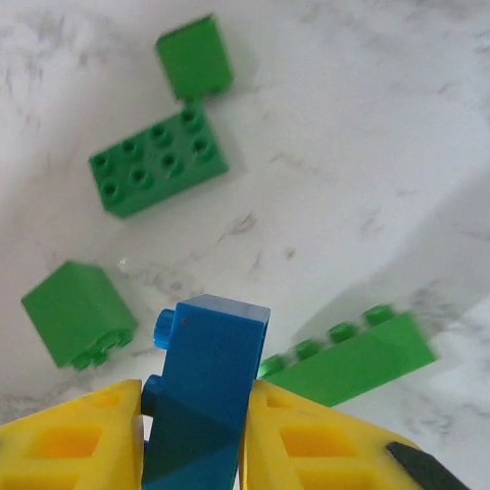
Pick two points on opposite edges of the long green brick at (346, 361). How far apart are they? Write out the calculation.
Actual size ≈ 2.7 cm
Edges: (331, 329), (362, 394)
Size in the image = √((362 − 331)² + (394 − 329)²) = 72 px
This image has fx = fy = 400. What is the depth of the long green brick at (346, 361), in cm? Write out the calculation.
Distance from the camera = focal length × actual size / size in the image = 400 × 2.7 / 72 = 15.0 cm
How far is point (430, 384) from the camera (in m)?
0.165
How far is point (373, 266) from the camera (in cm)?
17.8
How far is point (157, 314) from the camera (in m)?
0.202
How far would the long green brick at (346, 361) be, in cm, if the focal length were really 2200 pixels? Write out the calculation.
Distance from the camera = focal length × actual size / size in the image = 2200 × 2.7 / 72 = 82.5 cm
